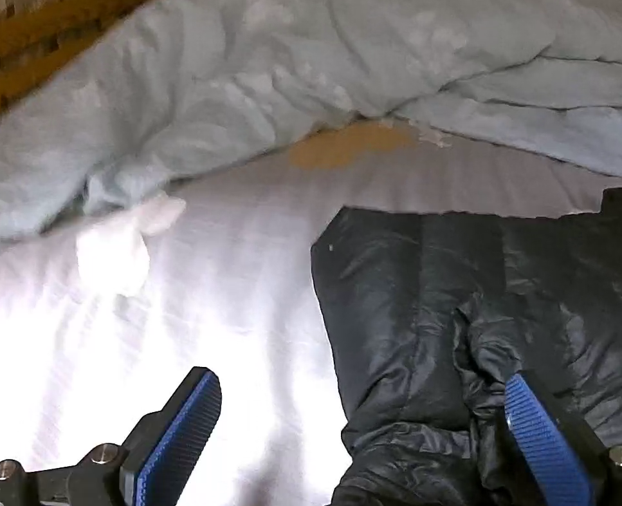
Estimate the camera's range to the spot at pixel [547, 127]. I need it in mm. 399 mm.
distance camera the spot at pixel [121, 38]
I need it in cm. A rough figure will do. 42 cm.
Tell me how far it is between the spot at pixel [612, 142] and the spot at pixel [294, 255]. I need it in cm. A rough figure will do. 41 cm.
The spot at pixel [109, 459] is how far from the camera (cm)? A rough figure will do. 7 cm.
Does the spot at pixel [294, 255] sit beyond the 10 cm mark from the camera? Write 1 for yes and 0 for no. 1
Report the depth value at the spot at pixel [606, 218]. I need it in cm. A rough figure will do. 25 cm.
